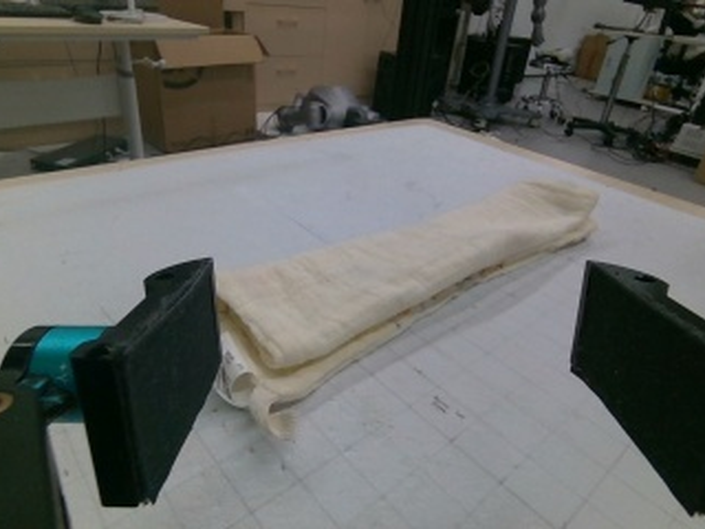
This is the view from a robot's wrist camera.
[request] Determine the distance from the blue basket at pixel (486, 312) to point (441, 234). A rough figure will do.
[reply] No blue basket in view, so I can't say.
